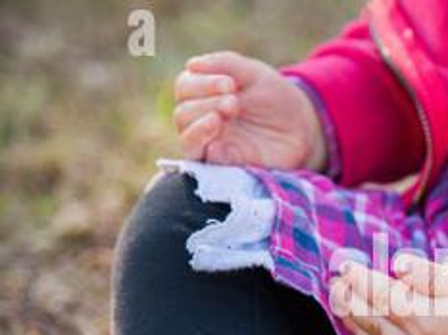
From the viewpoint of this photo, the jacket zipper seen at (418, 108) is 0.841 metres away.
